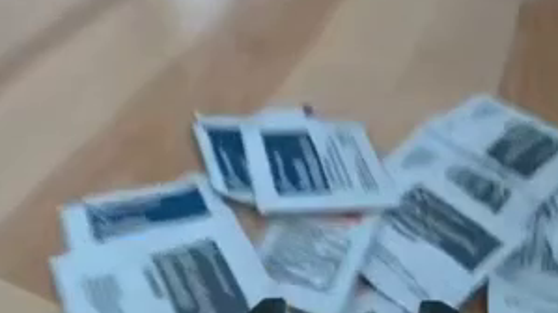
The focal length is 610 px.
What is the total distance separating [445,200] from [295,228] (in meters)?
0.057

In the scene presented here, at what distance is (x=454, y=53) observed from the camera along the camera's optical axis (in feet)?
0.992

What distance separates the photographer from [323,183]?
0.697 ft

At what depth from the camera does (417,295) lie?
180 mm

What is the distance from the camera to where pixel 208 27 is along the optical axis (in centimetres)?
29.0

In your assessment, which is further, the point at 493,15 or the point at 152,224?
the point at 493,15

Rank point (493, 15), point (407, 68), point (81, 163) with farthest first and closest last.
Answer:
point (493, 15), point (407, 68), point (81, 163)

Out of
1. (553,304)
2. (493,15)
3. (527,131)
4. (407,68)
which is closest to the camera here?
(553,304)

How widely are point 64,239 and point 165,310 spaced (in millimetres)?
41

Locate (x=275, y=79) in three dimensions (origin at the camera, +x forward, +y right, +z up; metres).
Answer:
(0.265, -0.001, 0.032)

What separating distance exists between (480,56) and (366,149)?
10.8 centimetres

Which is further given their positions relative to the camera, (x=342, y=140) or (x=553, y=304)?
(x=342, y=140)

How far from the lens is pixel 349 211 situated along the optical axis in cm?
20.5

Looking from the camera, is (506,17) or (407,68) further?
(506,17)

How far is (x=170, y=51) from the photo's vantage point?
0.271 m

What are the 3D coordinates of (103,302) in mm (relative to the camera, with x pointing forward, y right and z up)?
(167, -49, -41)

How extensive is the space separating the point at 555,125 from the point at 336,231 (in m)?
0.129

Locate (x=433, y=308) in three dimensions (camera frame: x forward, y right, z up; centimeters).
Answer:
(9.9, 2.6, -2.6)

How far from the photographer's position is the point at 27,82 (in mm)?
240

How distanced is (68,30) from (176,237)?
0.430 ft

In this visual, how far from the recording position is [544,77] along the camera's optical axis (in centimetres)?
29.7

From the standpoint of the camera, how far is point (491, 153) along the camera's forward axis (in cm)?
23.7
